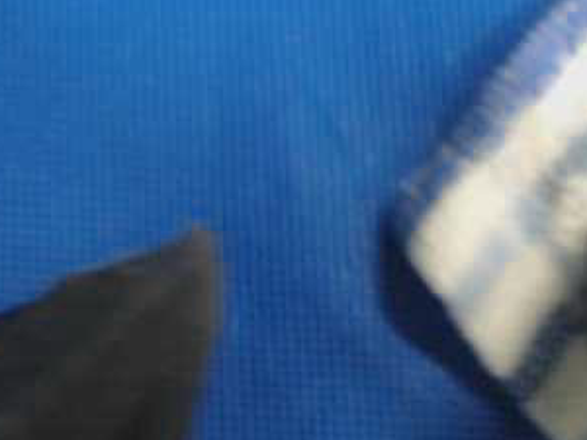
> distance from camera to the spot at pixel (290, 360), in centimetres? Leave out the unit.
16.6
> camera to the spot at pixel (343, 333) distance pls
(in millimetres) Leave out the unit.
166
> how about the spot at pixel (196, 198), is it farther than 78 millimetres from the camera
yes
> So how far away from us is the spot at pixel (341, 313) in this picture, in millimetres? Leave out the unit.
167
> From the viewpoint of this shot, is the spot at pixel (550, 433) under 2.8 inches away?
no
